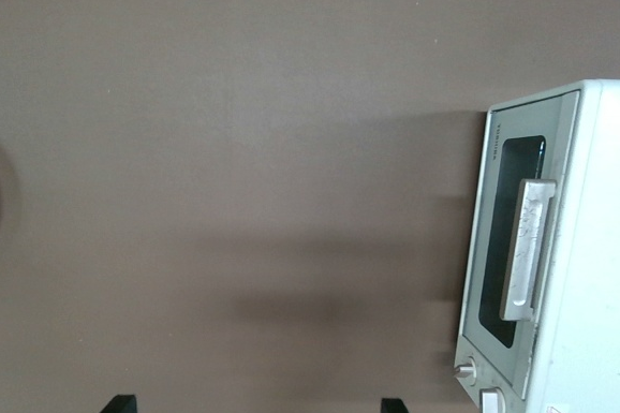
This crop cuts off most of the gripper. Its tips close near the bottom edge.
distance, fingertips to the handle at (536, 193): 0.331 m
